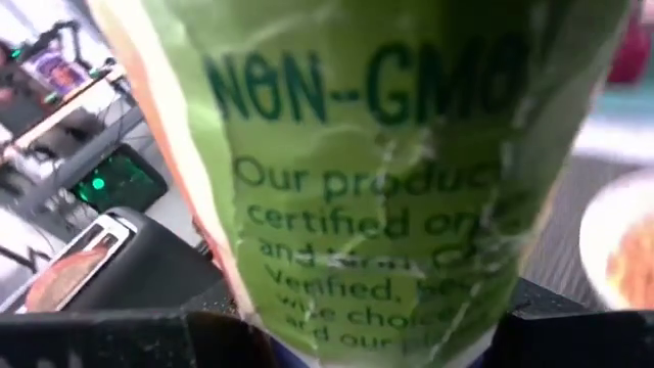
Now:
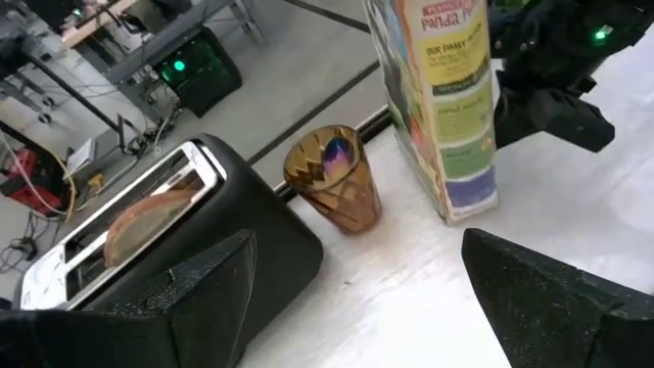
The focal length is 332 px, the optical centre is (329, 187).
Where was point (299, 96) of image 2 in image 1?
hidden
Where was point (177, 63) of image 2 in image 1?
[95, 182]
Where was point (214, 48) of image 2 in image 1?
[134, 161]
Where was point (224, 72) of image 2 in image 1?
[148, 181]
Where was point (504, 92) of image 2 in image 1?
hidden
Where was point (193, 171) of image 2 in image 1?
[108, 234]
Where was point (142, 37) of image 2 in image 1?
[53, 164]
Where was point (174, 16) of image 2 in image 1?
[88, 138]
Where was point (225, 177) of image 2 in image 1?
[136, 230]
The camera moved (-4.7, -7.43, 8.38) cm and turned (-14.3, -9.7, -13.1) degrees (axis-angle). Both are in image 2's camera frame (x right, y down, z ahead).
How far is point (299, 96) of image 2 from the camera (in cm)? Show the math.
Same point in image 1: hidden, so can't triangulate
Depth by eye ≈ 216.9 cm
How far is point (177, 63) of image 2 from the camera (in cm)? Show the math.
Same point in image 1: (95, 182)
Lens distortion: small
Without the rotation = (95, 182) rotated by (14.3, 9.7, 13.1) degrees = (177, 57)
Shift in y = 57 − 63 = -6 px, too small to triangulate
Depth by eye ≈ 231.6 cm
